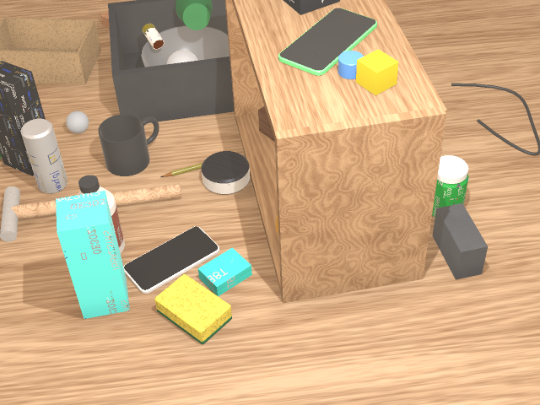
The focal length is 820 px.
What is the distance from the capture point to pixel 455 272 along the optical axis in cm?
128.6

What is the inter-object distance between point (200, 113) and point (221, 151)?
0.160 m

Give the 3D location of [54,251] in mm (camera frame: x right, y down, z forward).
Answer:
(-358, 82, 1365)

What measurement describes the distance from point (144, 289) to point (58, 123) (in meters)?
0.486

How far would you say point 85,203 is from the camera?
1163 millimetres

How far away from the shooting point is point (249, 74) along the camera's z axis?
1.523 m

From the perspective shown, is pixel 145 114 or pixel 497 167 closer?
pixel 497 167

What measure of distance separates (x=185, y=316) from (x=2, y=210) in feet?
1.438

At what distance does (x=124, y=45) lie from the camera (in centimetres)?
175.8

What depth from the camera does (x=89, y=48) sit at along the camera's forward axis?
1710 millimetres

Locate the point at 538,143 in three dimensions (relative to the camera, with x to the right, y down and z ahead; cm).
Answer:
(49.3, -10.8, 150.9)

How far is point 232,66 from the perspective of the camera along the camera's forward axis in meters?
1.503

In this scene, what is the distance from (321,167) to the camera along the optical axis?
108.9cm

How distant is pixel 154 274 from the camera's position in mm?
1310

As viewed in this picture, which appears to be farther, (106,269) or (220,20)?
(220,20)

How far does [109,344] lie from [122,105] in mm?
522

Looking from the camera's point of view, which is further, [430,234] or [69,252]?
[430,234]

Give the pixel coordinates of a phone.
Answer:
(327, 41)

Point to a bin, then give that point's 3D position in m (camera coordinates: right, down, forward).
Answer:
(51, 40), at (-0.474, -0.350, 1.782)
